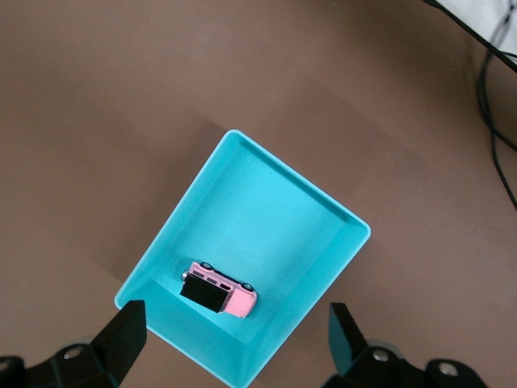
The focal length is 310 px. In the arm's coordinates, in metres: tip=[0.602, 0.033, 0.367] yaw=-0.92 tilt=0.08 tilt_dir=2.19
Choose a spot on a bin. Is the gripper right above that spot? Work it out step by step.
Bin: pixel (323, 267)
Spot straight below the gripper: (269, 205)
Offset right in the image ~ 0.086 m
Offset up in the image ~ -0.090 m
Image right, in the arm's axes = (cos(yaw), sin(yaw)) = (cos(-0.92), sin(-0.92)) = (0.606, -0.796)
Image up, in the arm's axes = (-sin(yaw), cos(yaw)) = (0.796, 0.606)
Move = offset right * image right + offset up * image up = 0.086 * (0.606, -0.796) + (-0.090) * (0.796, 0.606) = (-0.020, -0.123) m
Target = tip + move = (0.602, 0.033) + (-0.020, -0.123) = (0.582, -0.090) m
Length of the move = sqrt((-0.020)**2 + (-0.123)**2) = 0.125 m
Lined up (within 0.02 m)? 0.125 >= 0.02, so no
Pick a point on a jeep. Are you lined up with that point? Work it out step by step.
Jeep: pixel (220, 291)
Spot straight below the gripper: (269, 205)
Offset right in the image ~ -0.078 m
Offset up in the image ~ -0.133 m
Image right, in the arm's axes = (cos(yaw), sin(yaw)) = (cos(-0.92), sin(-0.92)) = (0.606, -0.796)
Image up, in the arm's axes = (-sin(yaw), cos(yaw)) = (0.796, 0.606)
Move = offset right * image right + offset up * image up = -0.078 * (0.606, -0.796) + (-0.133) * (0.796, 0.606) = (-0.153, -0.019) m
Target = tip + move = (0.602, 0.033) + (-0.153, -0.019) = (0.449, 0.014) m
Length of the move = sqrt((-0.153)**2 + (-0.019)**2) = 0.154 m
Lined up (within 0.02 m)? 0.154 >= 0.02, so no
